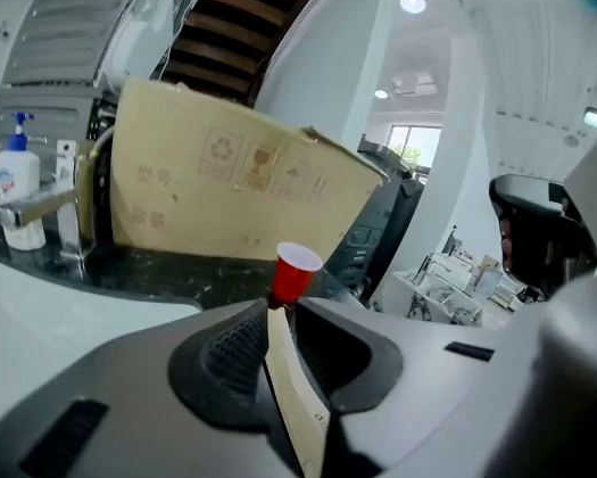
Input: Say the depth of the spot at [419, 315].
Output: 567 millimeters
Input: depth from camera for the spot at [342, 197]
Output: 356 millimeters
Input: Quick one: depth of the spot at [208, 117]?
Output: 182 millimeters
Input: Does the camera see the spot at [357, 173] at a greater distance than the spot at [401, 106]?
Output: no
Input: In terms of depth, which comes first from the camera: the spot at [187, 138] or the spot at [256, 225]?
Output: the spot at [187, 138]
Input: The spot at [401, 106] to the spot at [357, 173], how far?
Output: 6510 millimeters
